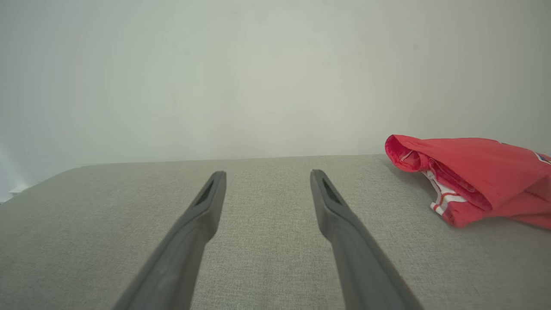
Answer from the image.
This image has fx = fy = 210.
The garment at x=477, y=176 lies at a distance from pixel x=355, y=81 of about 39 centimetres.
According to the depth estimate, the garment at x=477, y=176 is 24 centimetres from the camera.
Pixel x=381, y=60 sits 52 centimetres from the camera.
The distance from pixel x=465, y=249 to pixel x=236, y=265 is 24 centimetres.
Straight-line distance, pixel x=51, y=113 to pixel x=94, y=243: 78 centimetres.
